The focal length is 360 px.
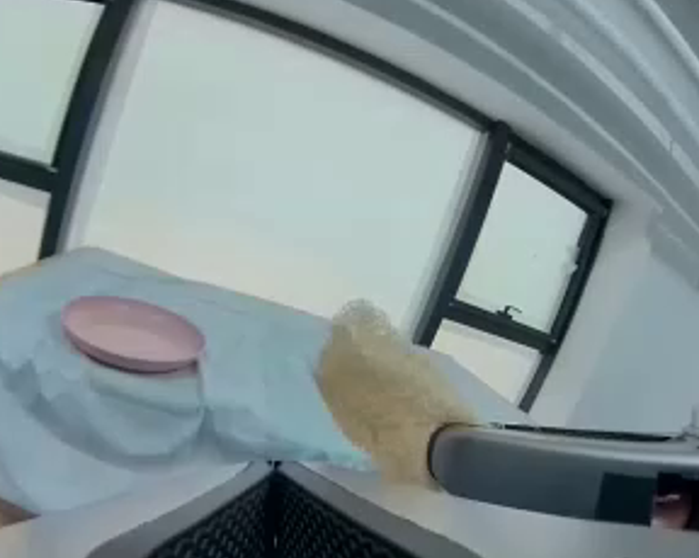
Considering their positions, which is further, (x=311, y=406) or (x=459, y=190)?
(x=459, y=190)

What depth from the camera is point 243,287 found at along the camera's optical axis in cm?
145.1

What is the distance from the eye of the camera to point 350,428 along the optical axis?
0.159 meters

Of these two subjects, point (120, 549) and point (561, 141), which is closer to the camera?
point (120, 549)

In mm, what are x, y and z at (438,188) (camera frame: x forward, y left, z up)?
(1625, -400, 402)

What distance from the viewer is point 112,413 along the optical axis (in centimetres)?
39.2

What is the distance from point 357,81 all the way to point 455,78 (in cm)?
38.8

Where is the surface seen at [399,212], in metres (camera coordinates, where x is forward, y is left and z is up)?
(1.590, -0.218, 0.287)

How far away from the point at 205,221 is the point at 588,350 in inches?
76.53

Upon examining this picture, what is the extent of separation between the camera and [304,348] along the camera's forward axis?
854 millimetres

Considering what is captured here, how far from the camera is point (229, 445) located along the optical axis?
460 millimetres

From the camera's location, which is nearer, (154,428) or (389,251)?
(154,428)

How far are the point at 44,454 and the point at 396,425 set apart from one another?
47.0cm

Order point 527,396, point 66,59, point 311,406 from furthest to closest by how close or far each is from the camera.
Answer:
point 527,396 > point 66,59 > point 311,406

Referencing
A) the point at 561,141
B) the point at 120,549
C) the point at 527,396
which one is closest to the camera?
the point at 120,549

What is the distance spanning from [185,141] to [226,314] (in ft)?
2.668

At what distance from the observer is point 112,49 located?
1036mm

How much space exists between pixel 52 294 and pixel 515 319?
1.953 m

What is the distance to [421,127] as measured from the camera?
1546 millimetres

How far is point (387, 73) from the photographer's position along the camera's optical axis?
1407mm

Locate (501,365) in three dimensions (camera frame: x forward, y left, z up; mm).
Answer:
(1912, -811, -450)

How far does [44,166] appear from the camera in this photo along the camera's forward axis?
41.77 inches

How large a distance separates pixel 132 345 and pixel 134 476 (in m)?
0.218
